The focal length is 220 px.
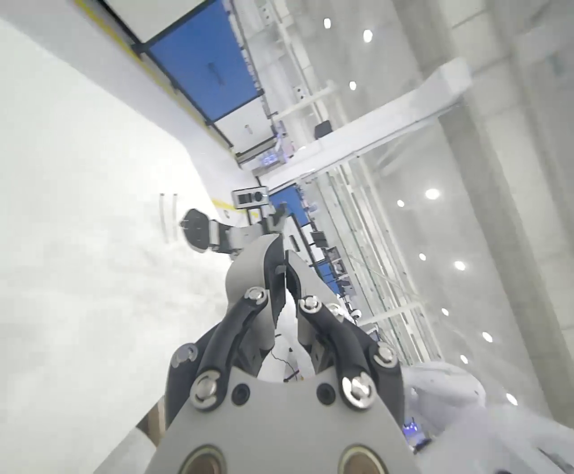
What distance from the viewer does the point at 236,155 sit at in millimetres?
4165

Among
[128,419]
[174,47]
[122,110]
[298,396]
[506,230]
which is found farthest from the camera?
[506,230]

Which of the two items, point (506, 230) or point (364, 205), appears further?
point (364, 205)

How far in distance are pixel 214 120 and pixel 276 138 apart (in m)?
1.447

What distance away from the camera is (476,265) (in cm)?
286.9

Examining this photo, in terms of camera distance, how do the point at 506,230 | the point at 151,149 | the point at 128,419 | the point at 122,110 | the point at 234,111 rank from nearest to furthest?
the point at 128,419
the point at 122,110
the point at 151,149
the point at 506,230
the point at 234,111

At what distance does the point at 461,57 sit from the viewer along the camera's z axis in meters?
1.909

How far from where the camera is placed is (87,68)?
3.699ft

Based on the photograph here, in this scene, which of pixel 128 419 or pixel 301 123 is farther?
pixel 301 123

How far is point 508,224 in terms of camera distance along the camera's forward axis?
2237 millimetres

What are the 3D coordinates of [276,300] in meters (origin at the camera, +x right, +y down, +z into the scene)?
(-0.003, 0.027, 0.111)

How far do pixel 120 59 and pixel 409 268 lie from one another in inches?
211.73

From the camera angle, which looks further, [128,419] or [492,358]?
[492,358]

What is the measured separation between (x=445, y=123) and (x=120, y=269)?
3.597 metres

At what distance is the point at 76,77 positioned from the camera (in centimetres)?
34.1

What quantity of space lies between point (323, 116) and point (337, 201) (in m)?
1.796

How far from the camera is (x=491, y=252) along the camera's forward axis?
100.62 inches

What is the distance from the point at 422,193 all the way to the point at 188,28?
12.059 ft

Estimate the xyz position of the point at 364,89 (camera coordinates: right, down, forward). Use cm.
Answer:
(142.6, -280.3, 348.3)

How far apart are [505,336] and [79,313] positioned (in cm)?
440.0

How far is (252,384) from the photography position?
0.064m

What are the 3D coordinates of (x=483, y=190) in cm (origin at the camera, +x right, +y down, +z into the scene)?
(240.6, -72.8, 236.5)

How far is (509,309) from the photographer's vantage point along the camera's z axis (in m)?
2.582
